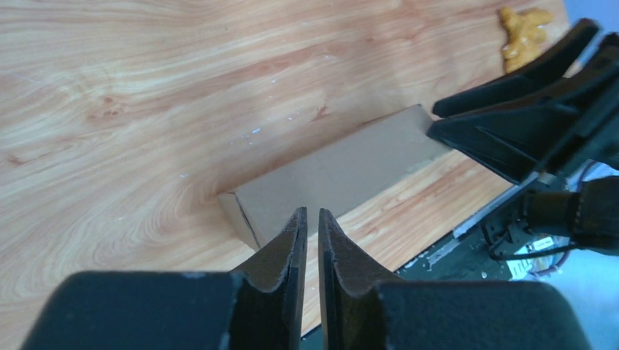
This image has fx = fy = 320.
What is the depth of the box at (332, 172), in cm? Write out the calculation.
Real size ≈ 5.0 cm
Edge pixels: (321, 149), (350, 210)
Apparent size = √((350 − 321)² + (210 − 149)²) = 68 px
Distance from the camera = focal length × real size / apparent size = 320 × 5.0 / 68 = 23.5 cm
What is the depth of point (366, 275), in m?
0.075
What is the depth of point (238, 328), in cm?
3.3
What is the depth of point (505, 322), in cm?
3.0
